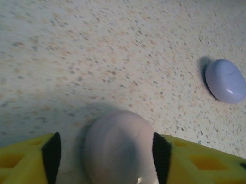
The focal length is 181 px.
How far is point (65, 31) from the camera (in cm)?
13.5
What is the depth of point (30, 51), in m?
0.117
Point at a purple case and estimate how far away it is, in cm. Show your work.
Pixel: (225, 81)
Edges: (213, 61), (238, 102)
Apparent size = sqrt((238 - 213)^2 + (102 - 61)^2) = 48 px
Real size: about 4.8 cm
Depth = focal length * real size / apparent size = 181 * 4.8 / 48 = 18.1 cm
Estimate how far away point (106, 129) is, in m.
0.103
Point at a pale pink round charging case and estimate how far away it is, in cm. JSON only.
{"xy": [120, 152], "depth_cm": 10.0}
